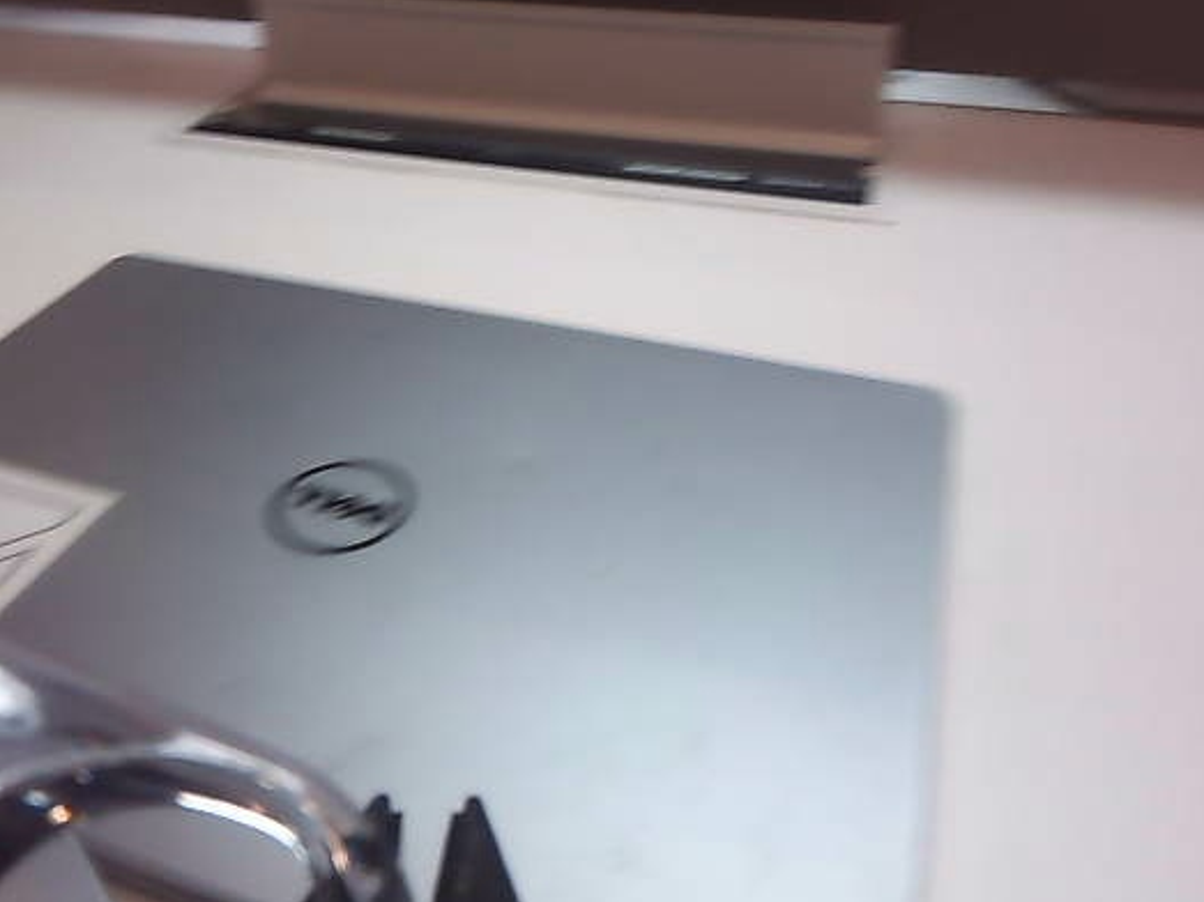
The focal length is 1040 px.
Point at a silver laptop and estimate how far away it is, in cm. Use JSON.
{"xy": [588, 581], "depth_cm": 27.4}
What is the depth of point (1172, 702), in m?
0.262
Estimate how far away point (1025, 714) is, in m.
0.261
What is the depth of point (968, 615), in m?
0.288
